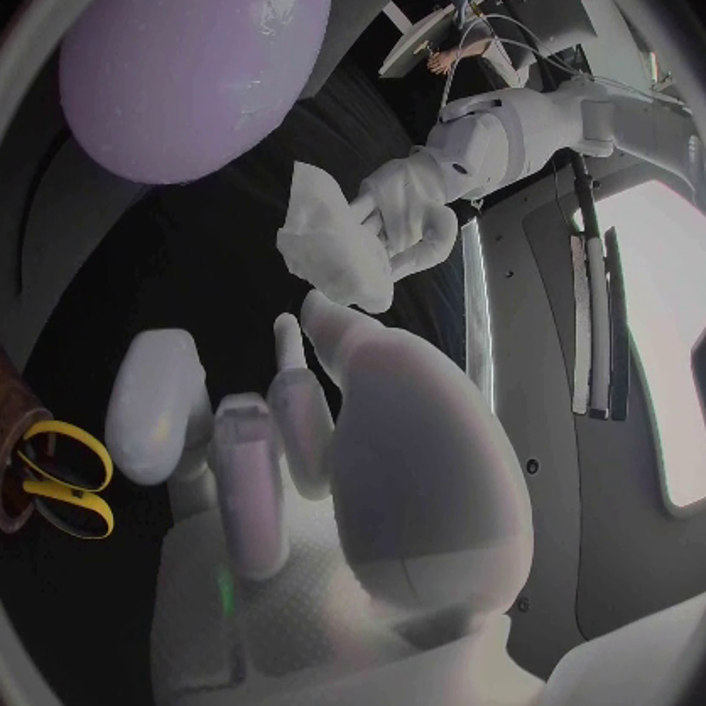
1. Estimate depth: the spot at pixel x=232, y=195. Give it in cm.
63 cm.
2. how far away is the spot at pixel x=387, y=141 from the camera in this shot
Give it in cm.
166 cm.
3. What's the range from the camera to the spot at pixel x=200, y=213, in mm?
548 mm.
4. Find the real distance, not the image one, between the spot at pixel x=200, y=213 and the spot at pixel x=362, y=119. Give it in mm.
1560 mm.
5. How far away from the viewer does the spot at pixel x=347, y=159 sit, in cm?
114 cm.
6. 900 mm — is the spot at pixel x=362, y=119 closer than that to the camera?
No.
